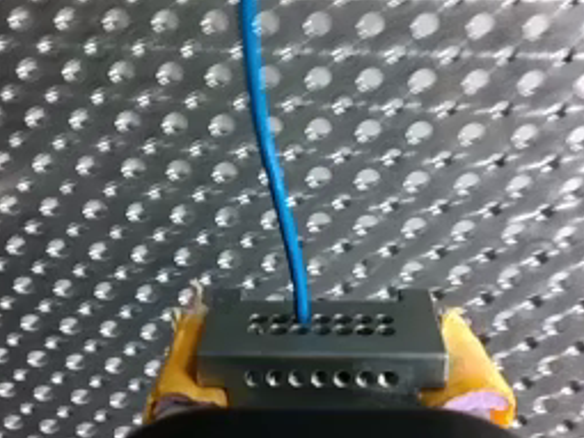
Q: Estimate depth: the connector at pixel (321, 345).
[A] 10.3 inches [B] 4.5 inches [C] 3.0 inches [D] 6.8 inches
A: B
Q: Which one's further back, pixel (406, 349) or the perforated table at pixel (566, 177)?
[A] the perforated table at pixel (566, 177) [B] pixel (406, 349)
A: A
Q: distance from the perforated table at pixel (566, 177) to pixel (298, 232)?
[A] 4.3 inches [B] 2.9 inches [C] 6.5 inches [D] 9.8 inches
A: A
Q: Where along the depth axis is pixel (298, 232), counting from the camera?
[A] 24.9 inches [B] 11.6 inches [C] 5.4 inches [D] 2.5 inches
A: B
Q: Where along the depth axis is pixel (548, 111), counting from the camera?
[A] 21.1 inches [B] 89.8 inches [C] 43.5 inches [D] 10.2 inches
A: D
